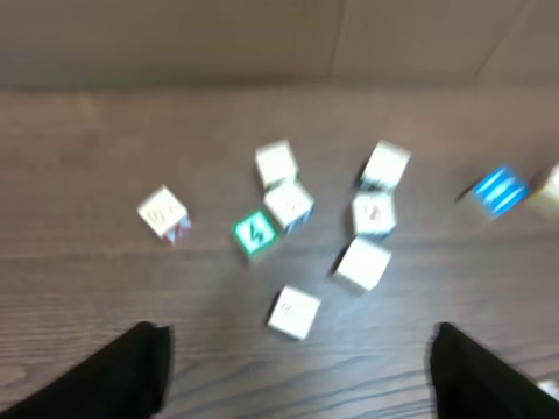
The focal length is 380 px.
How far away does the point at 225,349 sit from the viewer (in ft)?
1.003

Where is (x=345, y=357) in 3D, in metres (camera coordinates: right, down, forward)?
(0.053, 0.120, 0.303)

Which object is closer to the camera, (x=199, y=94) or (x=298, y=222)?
(x=298, y=222)

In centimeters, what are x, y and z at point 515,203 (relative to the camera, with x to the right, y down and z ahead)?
(19.9, -0.5, 31.3)

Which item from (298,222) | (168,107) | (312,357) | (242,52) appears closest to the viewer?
(312,357)

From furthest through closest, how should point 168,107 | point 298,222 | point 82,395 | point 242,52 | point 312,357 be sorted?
point 168,107, point 242,52, point 298,222, point 312,357, point 82,395

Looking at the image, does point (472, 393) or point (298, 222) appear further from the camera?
point (298, 222)

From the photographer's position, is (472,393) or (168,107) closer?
(472,393)

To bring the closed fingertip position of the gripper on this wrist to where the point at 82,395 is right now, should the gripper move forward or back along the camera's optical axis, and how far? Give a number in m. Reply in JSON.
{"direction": "back", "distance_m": 0.034}

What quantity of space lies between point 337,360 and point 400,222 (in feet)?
0.429

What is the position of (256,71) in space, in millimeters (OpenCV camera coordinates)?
(-22, -136, 372)

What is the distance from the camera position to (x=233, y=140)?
0.367 m

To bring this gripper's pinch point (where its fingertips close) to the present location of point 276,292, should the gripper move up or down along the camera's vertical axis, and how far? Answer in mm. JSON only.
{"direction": "down", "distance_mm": 36}

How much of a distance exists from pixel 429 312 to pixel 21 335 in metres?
0.337

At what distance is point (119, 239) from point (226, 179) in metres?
0.108

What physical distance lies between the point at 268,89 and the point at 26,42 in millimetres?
221

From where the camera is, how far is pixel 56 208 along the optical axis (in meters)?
0.345

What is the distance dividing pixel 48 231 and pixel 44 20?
0.584ft

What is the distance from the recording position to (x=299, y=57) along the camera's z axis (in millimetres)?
354

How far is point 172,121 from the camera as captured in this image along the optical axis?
374 millimetres

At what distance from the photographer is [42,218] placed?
0.342 metres

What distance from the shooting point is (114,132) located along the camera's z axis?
370 millimetres

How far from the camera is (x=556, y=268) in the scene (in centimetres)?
32.5

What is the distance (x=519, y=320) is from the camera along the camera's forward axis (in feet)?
1.020

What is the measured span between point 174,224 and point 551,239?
0.331m

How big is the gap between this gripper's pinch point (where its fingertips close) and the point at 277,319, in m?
0.194

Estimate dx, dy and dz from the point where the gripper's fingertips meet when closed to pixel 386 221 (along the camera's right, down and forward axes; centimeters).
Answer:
(8.6, -2.4, 21.3)
